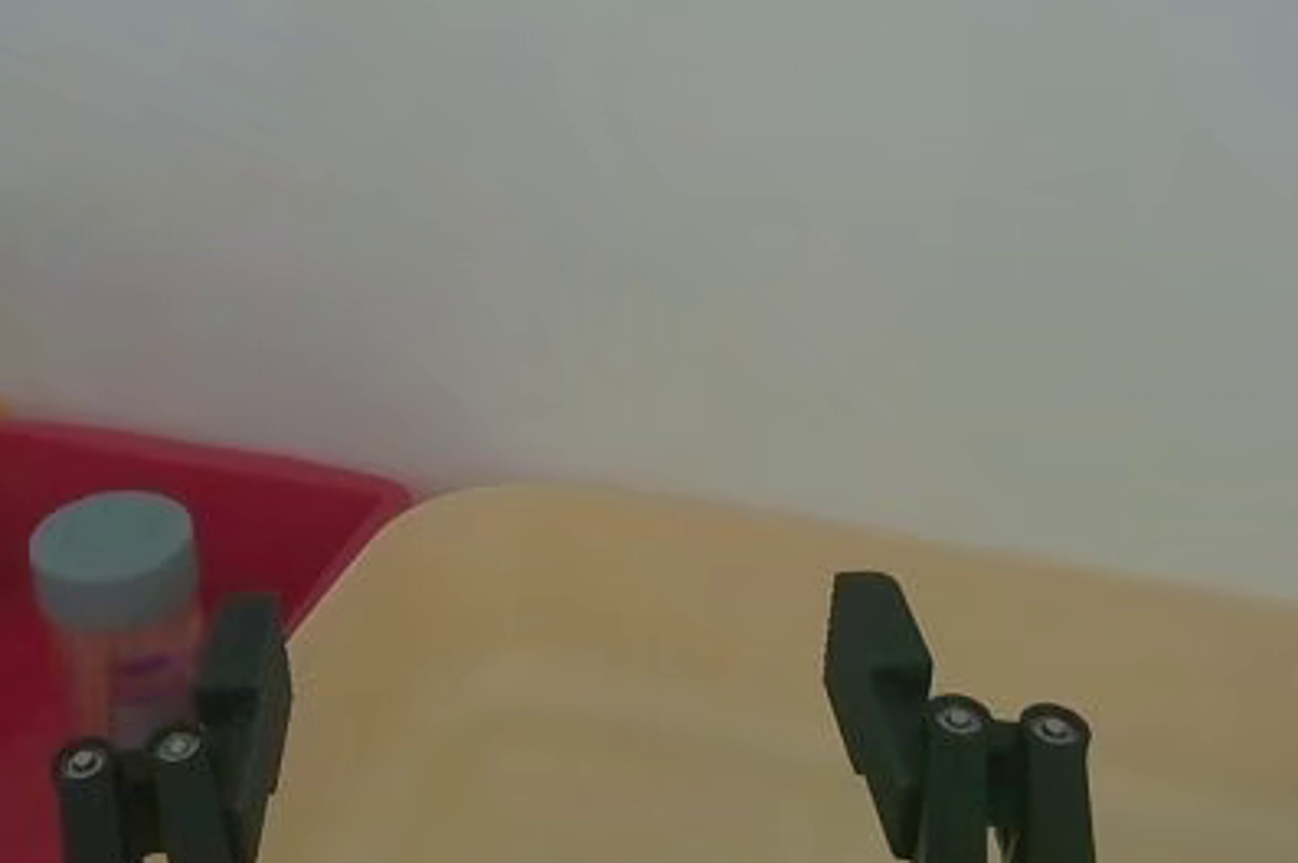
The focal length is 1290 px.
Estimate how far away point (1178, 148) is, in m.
0.340
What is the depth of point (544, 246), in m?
0.415
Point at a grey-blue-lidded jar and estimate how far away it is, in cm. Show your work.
Location: (119, 576)
Opposite edges: (55, 630), (197, 607)
Size in pixels = sqrt((197 - 55)^2 + (630 - 607)^2) = 144 px
Real size ≈ 4.2 cm
Depth = focal length * real size / size in pixels = 1290 * 4.2 / 144 = 37.6 cm
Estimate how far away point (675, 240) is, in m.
0.399
